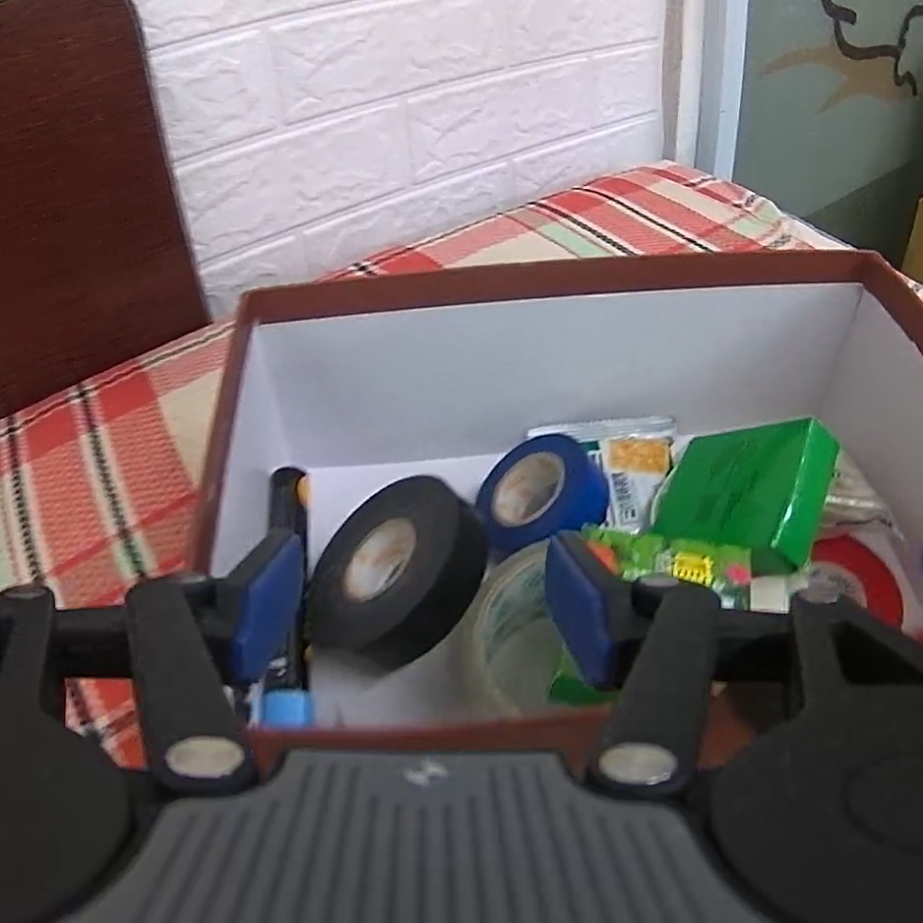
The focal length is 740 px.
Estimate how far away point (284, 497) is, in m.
0.281
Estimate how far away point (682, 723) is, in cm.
6.4
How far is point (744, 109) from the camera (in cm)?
68.1
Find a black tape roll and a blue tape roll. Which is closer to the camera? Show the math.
Black tape roll: at (395, 579), depth ≈ 24.4 cm
Blue tape roll: at (542, 490), depth ≈ 28.8 cm
Comparison: 24.4 < 28.8
Closer to the camera: black tape roll
